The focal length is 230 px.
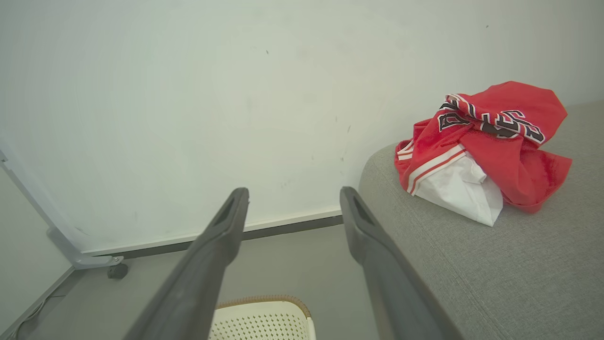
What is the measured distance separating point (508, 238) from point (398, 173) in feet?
0.71

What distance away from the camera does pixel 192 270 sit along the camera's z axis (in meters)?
0.07

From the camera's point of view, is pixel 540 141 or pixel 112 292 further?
pixel 112 292

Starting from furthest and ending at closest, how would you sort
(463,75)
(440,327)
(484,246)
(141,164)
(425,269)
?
(141,164)
(463,75)
(425,269)
(484,246)
(440,327)

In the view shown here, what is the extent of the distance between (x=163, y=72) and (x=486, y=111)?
0.72 m

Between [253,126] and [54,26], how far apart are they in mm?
563

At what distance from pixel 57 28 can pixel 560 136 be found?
1138 mm

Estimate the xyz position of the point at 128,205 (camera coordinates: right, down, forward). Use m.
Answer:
(-0.623, 0.069, 0.812)

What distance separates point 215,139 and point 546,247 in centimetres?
73.2

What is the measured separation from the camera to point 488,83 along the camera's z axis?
61.5cm

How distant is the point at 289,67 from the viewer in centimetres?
60.4

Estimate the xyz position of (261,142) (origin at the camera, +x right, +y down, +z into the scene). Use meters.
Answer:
(-0.126, -0.133, 0.704)

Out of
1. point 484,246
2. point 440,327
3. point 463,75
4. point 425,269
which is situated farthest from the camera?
point 463,75

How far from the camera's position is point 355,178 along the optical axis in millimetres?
762

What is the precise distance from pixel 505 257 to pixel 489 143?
0.14 metres

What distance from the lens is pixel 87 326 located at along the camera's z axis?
69.3cm

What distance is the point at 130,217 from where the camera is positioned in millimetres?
838

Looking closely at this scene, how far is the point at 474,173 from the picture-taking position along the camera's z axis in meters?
0.29

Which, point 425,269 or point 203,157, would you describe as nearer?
point 425,269

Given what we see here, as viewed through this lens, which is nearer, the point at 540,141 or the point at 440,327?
the point at 440,327

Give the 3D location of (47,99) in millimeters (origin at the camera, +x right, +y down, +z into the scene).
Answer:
(-746, -253, 634)

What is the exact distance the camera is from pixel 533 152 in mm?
281

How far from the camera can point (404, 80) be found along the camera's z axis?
617 mm
